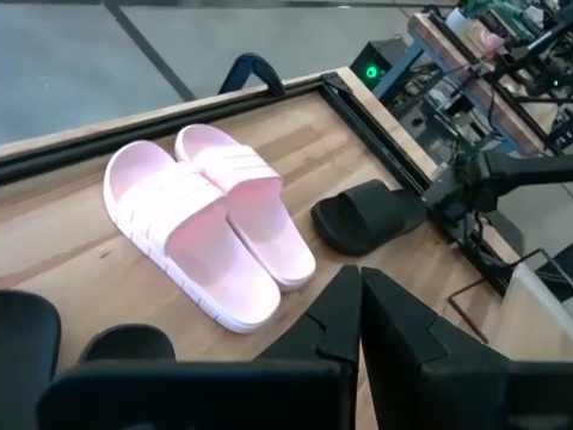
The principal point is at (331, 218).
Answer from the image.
Q: How many meters is the small green light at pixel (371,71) from the camera along each axis? The axes are x right, y up, z backward; give signed x, y, z.
A: (0.242, 0.869, -2.280)
